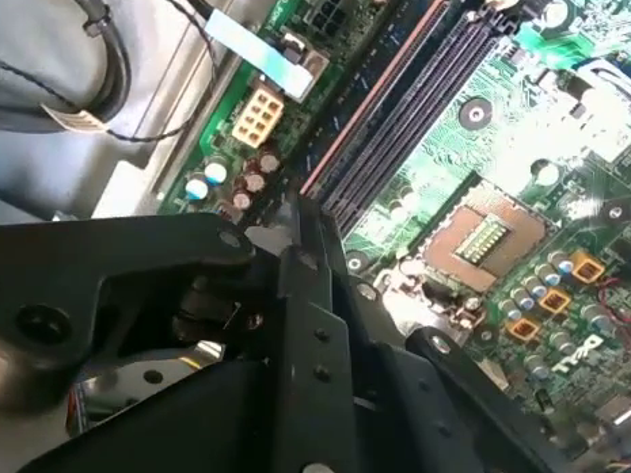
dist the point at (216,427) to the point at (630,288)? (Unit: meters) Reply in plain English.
Close to 0.225m.
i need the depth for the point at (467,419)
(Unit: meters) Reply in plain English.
I'd estimate 0.101m.
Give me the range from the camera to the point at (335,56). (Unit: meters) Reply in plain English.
It's about 0.182m away.
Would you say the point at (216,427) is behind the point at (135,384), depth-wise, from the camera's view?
No.
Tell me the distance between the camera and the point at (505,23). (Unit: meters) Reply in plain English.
That's 0.167m.
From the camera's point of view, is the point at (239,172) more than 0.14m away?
Yes.
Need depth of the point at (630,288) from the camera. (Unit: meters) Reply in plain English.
About 0.240m.
